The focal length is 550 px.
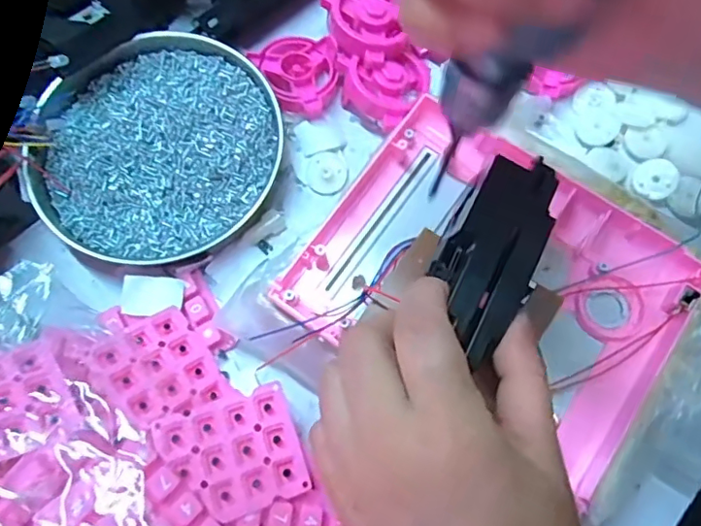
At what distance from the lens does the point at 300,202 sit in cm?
31.5

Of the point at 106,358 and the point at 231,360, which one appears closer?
the point at 106,358

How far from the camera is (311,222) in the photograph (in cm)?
31.1

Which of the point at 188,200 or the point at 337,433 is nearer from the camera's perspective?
the point at 337,433

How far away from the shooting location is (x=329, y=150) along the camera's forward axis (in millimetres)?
316

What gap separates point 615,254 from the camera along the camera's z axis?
268 millimetres

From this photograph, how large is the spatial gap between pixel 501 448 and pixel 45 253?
25.8 cm

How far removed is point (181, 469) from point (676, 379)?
22.4 centimetres

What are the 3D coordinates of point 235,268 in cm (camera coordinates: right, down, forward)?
(-6.2, 0.3, 29.9)

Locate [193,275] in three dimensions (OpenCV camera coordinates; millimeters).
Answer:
(-83, 6, 294)

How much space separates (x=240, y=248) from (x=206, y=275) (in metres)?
0.023

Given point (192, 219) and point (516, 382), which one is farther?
point (192, 219)

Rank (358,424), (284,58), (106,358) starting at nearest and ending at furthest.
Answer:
1. (358,424)
2. (106,358)
3. (284,58)

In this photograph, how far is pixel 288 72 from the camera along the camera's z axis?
0.322 m

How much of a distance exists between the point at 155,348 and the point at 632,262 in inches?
9.15

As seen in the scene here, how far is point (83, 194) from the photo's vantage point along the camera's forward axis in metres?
0.297

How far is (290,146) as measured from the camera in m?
0.319

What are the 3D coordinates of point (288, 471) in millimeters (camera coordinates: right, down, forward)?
(-28, 94, 250)

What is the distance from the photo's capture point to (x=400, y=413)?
186mm

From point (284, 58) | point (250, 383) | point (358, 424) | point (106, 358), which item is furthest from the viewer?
point (284, 58)

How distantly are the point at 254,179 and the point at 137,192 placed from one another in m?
0.065

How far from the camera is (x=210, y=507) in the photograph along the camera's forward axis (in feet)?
0.774

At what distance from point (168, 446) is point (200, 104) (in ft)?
0.593
